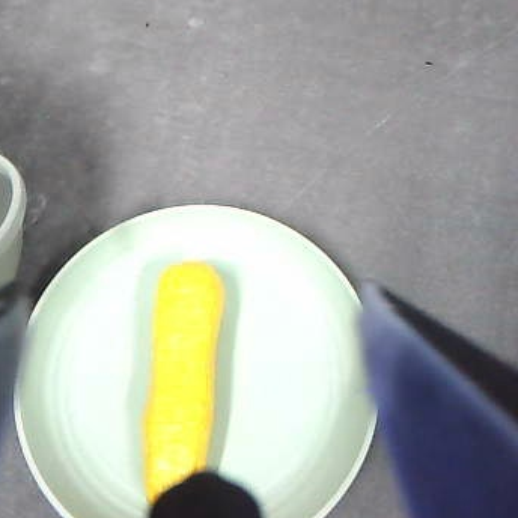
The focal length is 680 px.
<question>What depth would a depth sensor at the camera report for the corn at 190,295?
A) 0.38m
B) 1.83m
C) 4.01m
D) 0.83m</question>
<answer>A</answer>
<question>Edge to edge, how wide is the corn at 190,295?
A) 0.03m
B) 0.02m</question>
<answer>A</answer>
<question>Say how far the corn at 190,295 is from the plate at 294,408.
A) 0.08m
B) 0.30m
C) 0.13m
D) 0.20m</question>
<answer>A</answer>
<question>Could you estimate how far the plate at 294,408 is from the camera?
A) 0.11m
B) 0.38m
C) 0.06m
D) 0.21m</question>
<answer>B</answer>
